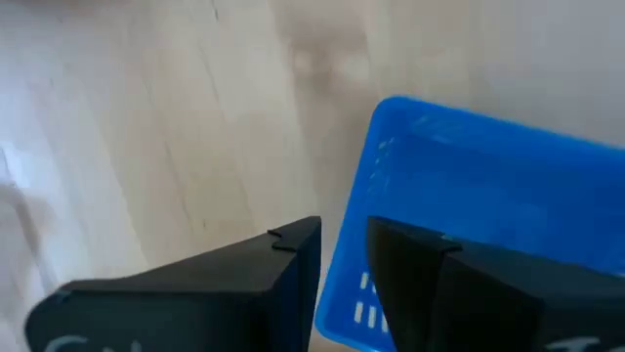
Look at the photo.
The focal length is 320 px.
With respect to the fingers, the blue basket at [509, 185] is located on the right.
The forward distance from the fingertips along the approach axis to the blue basket is 0.056 meters.
